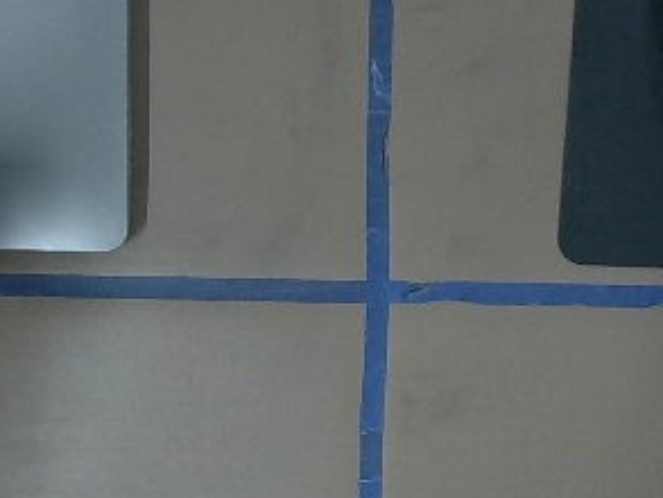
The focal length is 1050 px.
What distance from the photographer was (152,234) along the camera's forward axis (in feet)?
1.491

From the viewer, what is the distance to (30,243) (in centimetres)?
45.0

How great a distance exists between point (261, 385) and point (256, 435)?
0.89 inches

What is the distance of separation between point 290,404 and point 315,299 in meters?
0.048

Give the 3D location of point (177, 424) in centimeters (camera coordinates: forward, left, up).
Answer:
(46.3, 6.8, -7.8)

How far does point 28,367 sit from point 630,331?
264 mm

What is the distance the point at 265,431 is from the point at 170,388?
0.046m

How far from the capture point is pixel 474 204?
0.452 metres

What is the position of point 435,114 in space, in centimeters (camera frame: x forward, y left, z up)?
(44.8, -4.4, 5.7)

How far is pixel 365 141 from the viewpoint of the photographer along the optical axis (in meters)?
0.450

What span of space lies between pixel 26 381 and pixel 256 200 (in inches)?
5.10

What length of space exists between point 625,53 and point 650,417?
158mm

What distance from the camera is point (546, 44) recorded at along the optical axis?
445mm

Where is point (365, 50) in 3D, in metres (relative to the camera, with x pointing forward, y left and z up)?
(0.446, -0.014, 0.083)

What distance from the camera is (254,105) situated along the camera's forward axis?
44.9cm

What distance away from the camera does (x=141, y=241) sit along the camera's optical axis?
455 millimetres

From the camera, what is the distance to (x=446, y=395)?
461 millimetres

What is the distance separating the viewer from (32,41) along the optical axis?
17.42 inches
